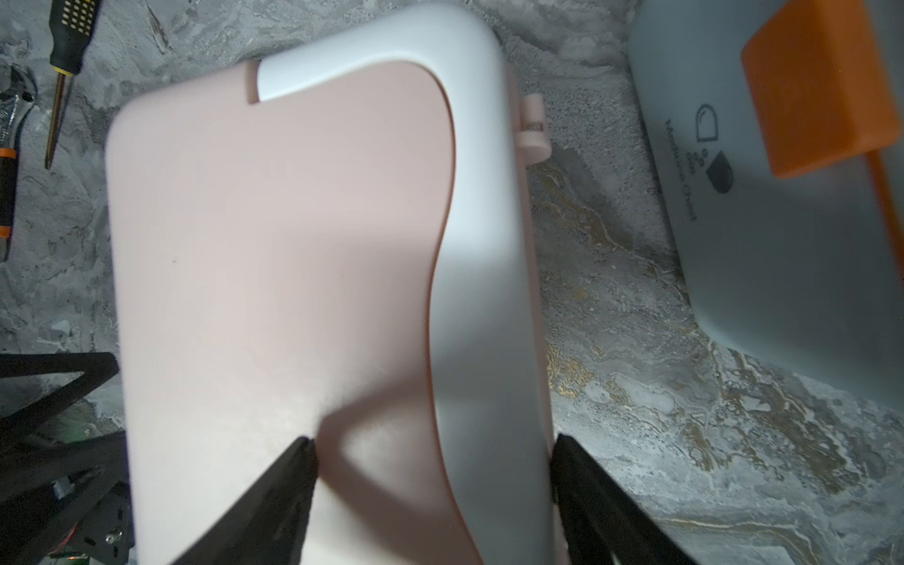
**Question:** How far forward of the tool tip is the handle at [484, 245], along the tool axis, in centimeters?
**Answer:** Along the tool axis, the handle at [484, 245] sits beyond the tool tip by 1.6 centimeters.

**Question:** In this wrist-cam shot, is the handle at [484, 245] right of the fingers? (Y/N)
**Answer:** Y

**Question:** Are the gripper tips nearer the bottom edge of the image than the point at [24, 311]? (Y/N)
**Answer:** Y.

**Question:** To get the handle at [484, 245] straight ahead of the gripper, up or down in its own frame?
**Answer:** For pointing at the handle at [484, 245], the required vertical shift in gripper coordinates is up.

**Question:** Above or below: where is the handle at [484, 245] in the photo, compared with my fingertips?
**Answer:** The handle at [484, 245] appears above the fingertips in the photo.

